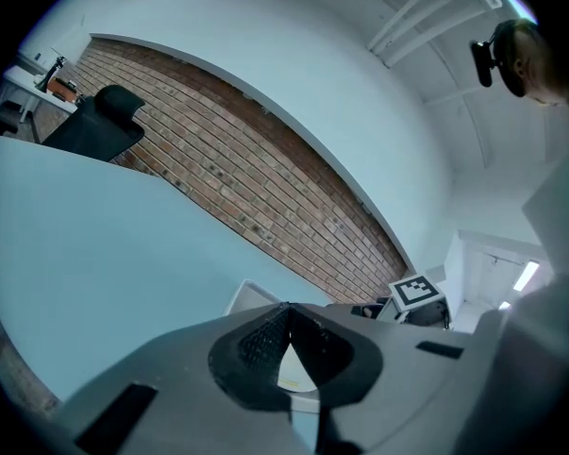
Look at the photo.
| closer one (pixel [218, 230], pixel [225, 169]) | pixel [218, 230] |
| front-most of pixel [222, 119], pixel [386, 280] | pixel [222, 119] |
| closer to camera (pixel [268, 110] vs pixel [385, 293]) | pixel [268, 110] |
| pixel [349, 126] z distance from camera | 76.3 cm |
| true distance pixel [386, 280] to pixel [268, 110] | 181.2 cm |
